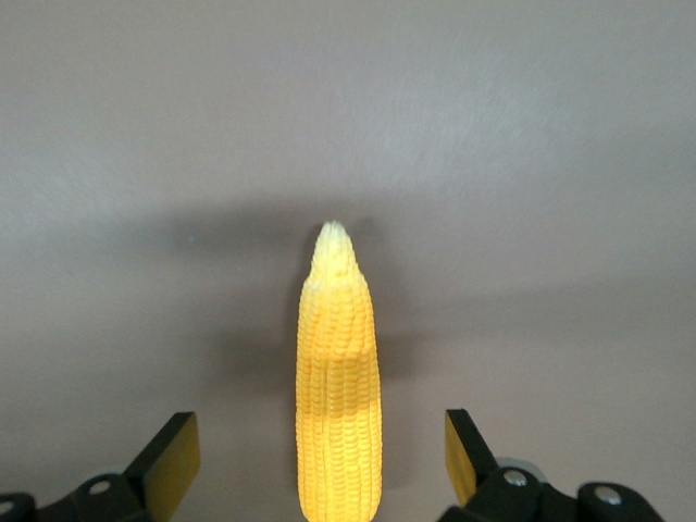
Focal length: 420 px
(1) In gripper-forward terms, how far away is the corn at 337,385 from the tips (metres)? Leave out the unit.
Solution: 0.054
